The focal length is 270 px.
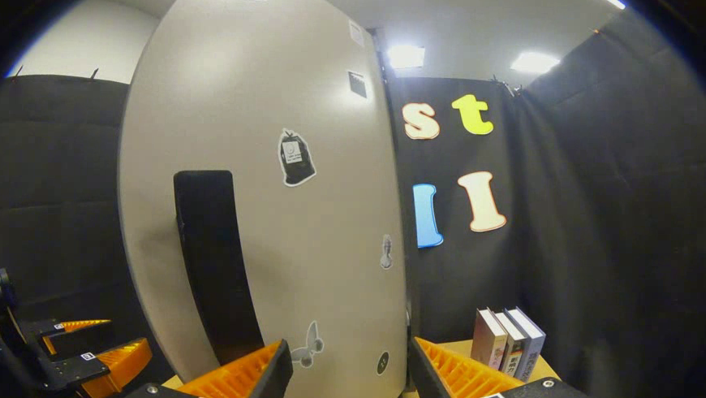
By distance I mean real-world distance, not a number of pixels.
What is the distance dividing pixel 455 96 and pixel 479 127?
9.54 inches

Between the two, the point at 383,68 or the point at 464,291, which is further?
the point at 464,291

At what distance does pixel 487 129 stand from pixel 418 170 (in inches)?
18.18

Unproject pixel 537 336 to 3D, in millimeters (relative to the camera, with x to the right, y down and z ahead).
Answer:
(356, 279, 331)

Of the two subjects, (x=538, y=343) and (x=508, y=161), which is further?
(x=508, y=161)

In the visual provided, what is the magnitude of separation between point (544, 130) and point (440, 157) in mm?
547

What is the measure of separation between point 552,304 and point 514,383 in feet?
3.50

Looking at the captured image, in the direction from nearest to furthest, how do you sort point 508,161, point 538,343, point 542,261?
point 538,343 → point 542,261 → point 508,161

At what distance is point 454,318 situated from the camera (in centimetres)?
88.4

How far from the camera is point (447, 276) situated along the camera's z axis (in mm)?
932

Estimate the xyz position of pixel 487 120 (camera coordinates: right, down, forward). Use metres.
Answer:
(0.674, -0.468, 1.139)

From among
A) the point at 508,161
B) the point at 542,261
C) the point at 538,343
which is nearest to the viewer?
the point at 538,343

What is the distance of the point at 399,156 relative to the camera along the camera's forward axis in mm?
384

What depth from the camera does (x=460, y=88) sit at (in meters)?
1.22

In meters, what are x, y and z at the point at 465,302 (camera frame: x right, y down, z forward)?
(0.460, 0.460, 0.899)

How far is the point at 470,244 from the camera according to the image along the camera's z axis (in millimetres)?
964

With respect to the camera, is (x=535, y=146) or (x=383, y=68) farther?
(x=535, y=146)

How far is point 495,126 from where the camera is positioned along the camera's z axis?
44.27 inches

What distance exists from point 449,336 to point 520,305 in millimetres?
369

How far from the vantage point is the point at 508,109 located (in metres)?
1.14

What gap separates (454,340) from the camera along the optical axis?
86.1cm

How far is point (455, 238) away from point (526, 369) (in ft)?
2.22

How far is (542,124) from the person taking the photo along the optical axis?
36.61 inches
